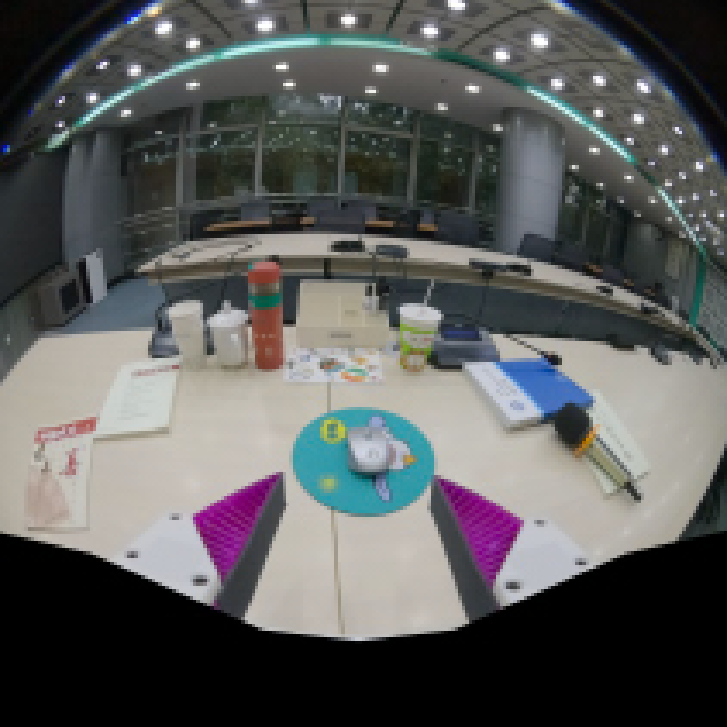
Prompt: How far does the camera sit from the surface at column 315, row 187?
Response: 441.8 cm.

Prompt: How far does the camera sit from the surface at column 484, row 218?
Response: 519.1 cm.

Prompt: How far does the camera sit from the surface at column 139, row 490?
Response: 32.6 cm.

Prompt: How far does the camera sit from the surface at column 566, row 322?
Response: 317.0 cm.

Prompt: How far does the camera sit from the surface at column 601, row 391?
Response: 66.3 cm.

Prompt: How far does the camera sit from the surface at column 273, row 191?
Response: 428.5 cm.

